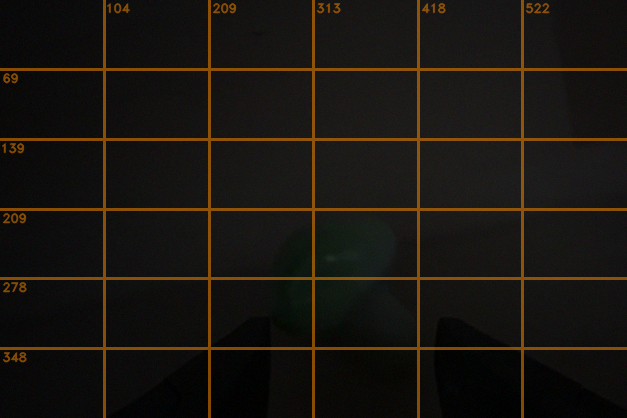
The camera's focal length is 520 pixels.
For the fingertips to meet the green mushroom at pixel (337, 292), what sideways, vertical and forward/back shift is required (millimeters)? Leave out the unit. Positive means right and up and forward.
0, 11, 2

